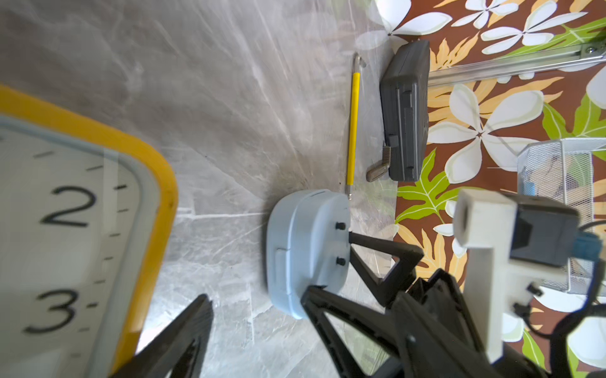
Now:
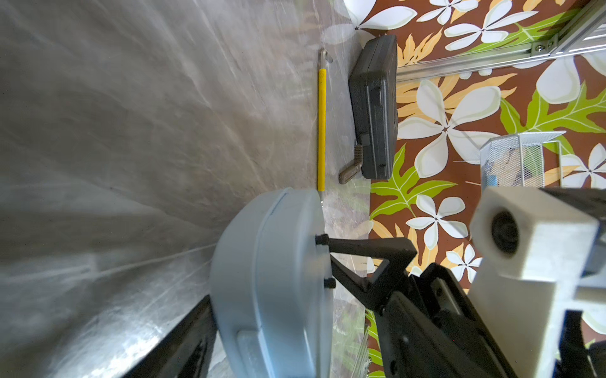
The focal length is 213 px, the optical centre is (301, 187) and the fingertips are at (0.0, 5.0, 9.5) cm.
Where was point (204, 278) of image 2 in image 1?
[256, 238]
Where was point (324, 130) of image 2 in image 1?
[355, 129]
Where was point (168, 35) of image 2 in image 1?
[245, 46]
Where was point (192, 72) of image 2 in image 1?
[258, 75]
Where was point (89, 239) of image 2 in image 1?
[192, 190]
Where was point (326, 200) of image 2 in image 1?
[353, 196]
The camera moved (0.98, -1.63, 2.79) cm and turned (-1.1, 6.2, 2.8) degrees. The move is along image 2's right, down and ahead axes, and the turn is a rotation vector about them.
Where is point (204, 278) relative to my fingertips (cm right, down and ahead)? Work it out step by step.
Match in image 1: (256, 238)
Lens distortion: small
With the camera's turn undone = (256, 238) rotated by (1.1, -6.2, -2.8) degrees = (234, 238)
Shift in y = 238 - 278 = -40 px
Pixels from centre = 238 - 187 = 51 px
Depth = (focal length * move down - pixels from centre * move ahead) / shift = (213 * (-1.63) - 51 * 2.79) / (-40) = (-347.19 - 142.29) / (-40) = -489.48 / (-40) = 12.2 cm
Right of the camera ≈ -5.6 cm
Down from the camera ≈ 4.9 cm
Offset = (right, down, depth) - fingertips = (-5.6, 4.9, 12.2) - (0.0, 5.0, 9.5) = (-5.6, -0.1, 2.7) cm
Would closing now pinch that exact spot? no
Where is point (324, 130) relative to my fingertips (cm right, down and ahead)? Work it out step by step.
Match in image 1: (355, 129)
Lens distortion: small
With the camera's turn undone = (355, 129) rotated by (1.1, -6.2, -2.8) degrees = (328, 124)
Shift in y = 124 - 130 = -6 px, too small to triangulate
Depth ≈ 26.6 cm
Right of the camera ≈ 2.8 cm
Down from the camera ≈ -6.7 cm
Offset = (right, down, depth) - fingertips = (2.8, -6.7, 26.6) - (0.0, 5.0, 9.5) = (2.8, -11.7, 17.1) cm
Would closing now pinch that exact spot? no
